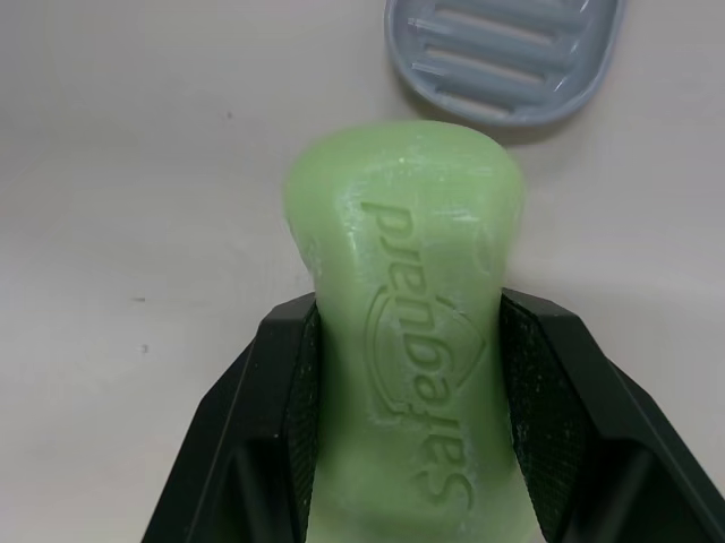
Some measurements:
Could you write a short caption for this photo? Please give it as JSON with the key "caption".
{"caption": "A black gripper holds a green Safeguard bar near a slatted dish on a pale surface"}
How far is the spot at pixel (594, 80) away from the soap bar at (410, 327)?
About 8.9 cm.
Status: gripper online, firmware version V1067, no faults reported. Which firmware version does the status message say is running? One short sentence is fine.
The firmware version is V1067.
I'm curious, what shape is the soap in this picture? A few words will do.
Long, rounded, with a narrower waist
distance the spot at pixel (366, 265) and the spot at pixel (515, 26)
It's about 8.5 cm.
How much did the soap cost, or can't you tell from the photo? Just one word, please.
Unknown
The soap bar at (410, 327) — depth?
That's 8.0 cm.
